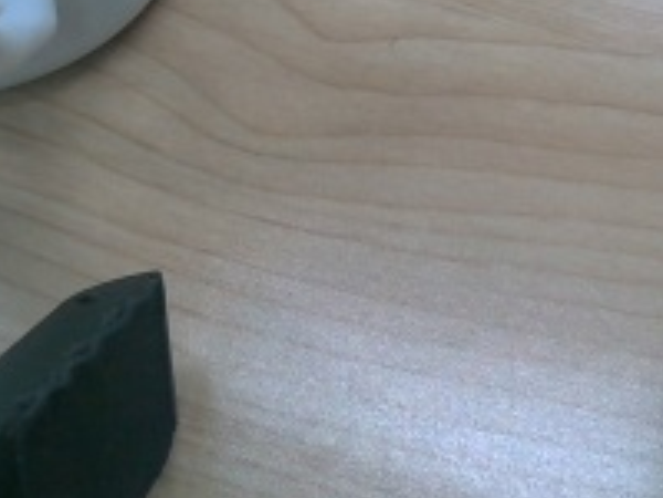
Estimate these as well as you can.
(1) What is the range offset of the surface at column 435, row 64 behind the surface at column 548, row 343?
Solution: 2.9 centimetres
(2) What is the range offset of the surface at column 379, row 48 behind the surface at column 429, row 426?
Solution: 3.6 centimetres
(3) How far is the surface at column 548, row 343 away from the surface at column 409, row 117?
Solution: 4.8 centimetres
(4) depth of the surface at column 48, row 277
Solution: 11.9 centimetres
